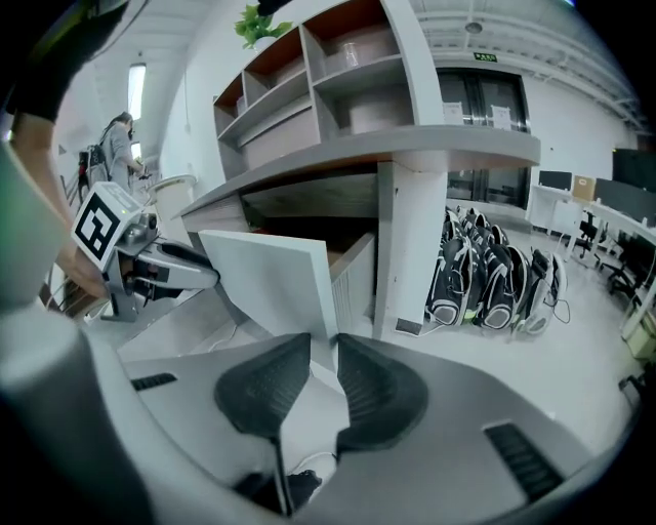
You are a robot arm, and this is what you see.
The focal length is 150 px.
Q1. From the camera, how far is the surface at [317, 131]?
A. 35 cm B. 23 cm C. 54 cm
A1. A

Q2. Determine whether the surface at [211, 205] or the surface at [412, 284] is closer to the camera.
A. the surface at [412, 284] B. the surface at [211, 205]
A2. B

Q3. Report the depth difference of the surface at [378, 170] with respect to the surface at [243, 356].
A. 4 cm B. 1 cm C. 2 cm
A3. A

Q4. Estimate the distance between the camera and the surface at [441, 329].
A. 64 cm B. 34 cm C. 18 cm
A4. A

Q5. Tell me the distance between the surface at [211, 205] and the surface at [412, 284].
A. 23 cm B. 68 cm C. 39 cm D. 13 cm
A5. B

